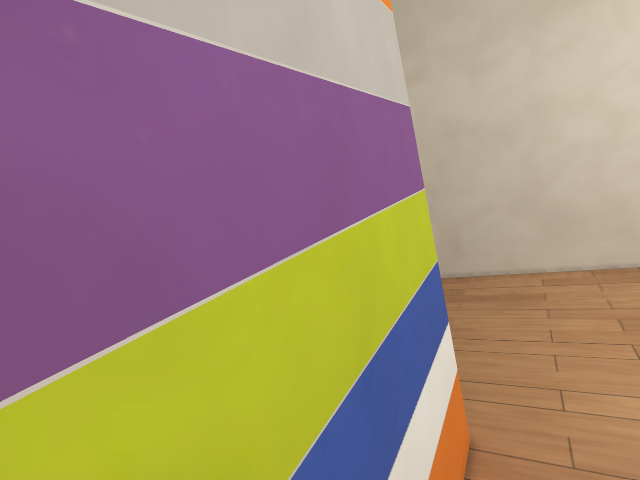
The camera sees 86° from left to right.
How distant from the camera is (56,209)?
0.233 meters

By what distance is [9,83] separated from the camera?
8.62 inches

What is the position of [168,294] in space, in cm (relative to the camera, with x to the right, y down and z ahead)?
(-13.1, 4.7, 29.6)

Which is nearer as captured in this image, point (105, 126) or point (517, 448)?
point (105, 126)

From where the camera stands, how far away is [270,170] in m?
0.436

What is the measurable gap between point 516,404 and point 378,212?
3.746ft

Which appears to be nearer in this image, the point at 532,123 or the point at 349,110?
the point at 349,110

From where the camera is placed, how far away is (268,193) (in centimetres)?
42.7

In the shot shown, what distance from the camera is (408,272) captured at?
0.858 m

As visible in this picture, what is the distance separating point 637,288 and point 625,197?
61.9 cm

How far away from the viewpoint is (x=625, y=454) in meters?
1.048

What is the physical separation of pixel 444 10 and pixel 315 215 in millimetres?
2708

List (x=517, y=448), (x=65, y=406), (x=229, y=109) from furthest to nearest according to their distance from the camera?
(x=517, y=448), (x=229, y=109), (x=65, y=406)

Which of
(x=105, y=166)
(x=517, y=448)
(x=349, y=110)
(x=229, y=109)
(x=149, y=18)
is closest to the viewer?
(x=105, y=166)

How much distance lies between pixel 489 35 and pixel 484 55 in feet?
0.410

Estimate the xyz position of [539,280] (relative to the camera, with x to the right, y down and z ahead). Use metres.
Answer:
(1.579, 0.291, 2.456)

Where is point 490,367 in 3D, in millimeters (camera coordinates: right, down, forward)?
(805, 602, 1612)

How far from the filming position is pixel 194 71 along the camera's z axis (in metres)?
0.349

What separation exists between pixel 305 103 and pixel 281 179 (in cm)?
15.4

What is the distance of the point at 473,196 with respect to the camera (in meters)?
2.685

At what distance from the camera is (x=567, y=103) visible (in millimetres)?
2268

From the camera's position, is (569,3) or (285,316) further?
(569,3)

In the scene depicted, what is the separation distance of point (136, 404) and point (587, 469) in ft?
4.408
